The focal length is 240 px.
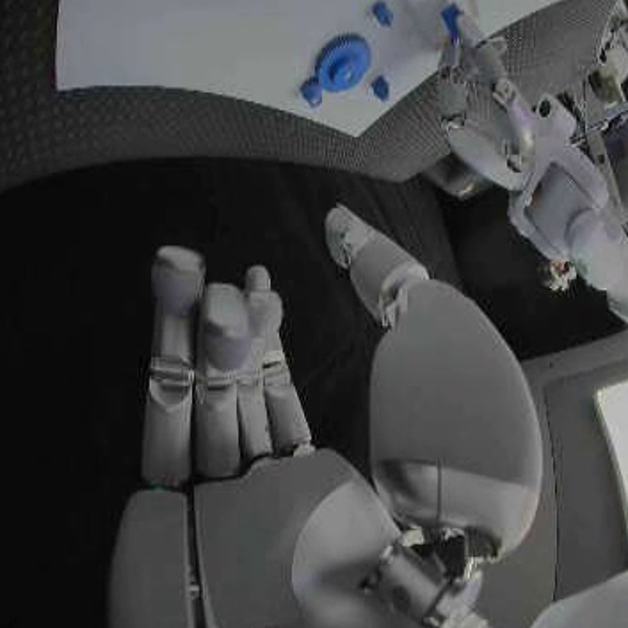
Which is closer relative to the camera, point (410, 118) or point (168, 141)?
point (168, 141)

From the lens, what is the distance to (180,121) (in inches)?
7.37

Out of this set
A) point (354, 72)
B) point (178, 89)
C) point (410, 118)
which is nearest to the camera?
point (178, 89)

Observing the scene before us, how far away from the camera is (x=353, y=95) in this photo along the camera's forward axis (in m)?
0.26

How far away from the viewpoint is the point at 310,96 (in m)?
0.22

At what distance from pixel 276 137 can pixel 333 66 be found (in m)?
0.12

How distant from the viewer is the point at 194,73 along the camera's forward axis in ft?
0.48

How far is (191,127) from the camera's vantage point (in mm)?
201

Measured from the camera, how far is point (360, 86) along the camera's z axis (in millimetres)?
248

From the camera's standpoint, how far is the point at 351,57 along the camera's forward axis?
7.16 inches

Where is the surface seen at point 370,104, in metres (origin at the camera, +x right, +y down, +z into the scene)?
(0.082, -0.244, 0.292)

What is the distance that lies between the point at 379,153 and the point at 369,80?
25.1 centimetres

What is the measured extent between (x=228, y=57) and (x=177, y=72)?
44 millimetres

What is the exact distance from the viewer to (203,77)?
6.11 inches

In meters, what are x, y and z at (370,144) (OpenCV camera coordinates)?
(0.113, -0.269, 0.425)

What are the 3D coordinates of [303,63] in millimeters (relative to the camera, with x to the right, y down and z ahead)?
(-11, -199, 188)

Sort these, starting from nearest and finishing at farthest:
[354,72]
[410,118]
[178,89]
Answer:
[178,89], [354,72], [410,118]

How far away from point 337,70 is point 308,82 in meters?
0.04

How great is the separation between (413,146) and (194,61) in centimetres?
52.2

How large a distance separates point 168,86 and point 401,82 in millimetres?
288

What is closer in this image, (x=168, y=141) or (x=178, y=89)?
(x=178, y=89)

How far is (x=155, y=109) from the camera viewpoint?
6.17 inches

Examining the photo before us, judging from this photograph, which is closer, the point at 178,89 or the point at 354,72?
the point at 178,89
